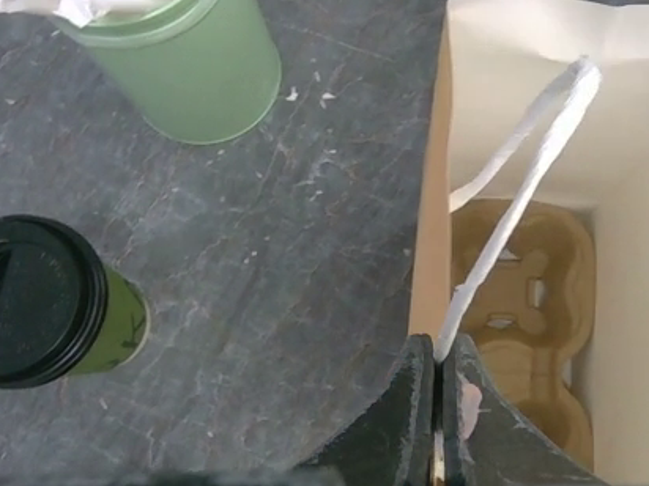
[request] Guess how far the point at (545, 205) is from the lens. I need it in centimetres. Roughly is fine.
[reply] 39 centimetres from the camera.
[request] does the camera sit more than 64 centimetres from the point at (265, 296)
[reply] no
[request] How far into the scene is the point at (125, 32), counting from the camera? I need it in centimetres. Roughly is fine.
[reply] The depth is 36 centimetres.
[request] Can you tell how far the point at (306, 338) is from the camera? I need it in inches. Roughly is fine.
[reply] Somewhere near 18 inches.
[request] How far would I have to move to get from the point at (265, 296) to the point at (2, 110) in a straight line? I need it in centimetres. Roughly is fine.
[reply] It comes to 23 centimetres.
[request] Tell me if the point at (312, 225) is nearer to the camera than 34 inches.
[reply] yes
